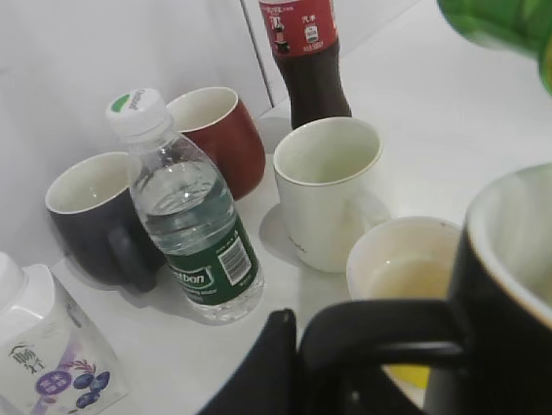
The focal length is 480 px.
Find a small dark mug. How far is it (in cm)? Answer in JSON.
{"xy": [93, 220], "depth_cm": 35.2}
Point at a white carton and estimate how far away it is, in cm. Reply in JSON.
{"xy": [33, 346], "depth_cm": 27.0}
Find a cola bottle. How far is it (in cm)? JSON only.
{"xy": [306, 54], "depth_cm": 40.6}
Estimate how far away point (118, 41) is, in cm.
43.1
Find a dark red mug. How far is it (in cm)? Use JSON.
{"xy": [219, 132], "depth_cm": 42.2}
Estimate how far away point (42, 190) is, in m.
0.428
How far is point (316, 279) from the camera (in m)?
0.364
